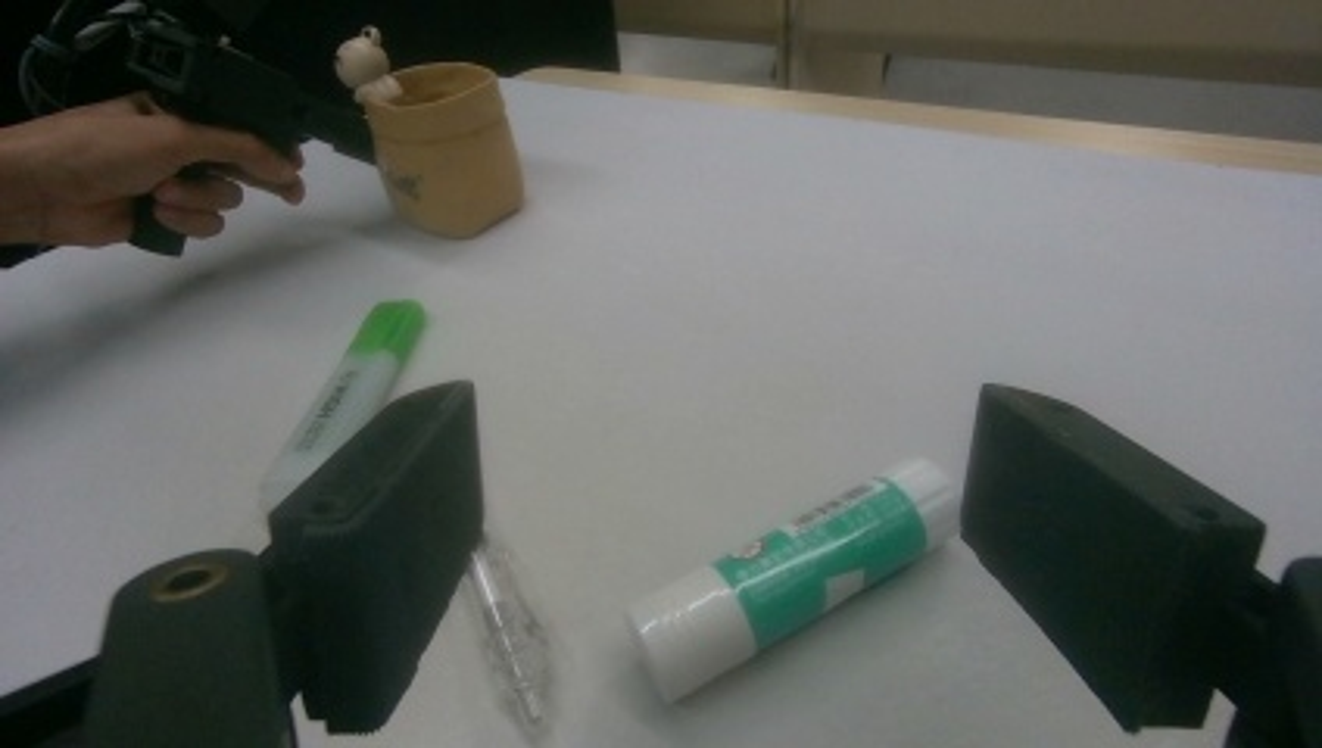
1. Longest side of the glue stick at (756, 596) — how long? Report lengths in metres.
0.095 m.
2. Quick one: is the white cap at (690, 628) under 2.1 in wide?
Yes.
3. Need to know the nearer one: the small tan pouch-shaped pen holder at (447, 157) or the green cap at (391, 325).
The green cap.
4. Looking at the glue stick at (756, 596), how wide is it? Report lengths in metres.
0.023 m.
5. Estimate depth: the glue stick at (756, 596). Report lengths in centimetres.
16.9 cm.
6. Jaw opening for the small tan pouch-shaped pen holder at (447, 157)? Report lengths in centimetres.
7.4 cm.
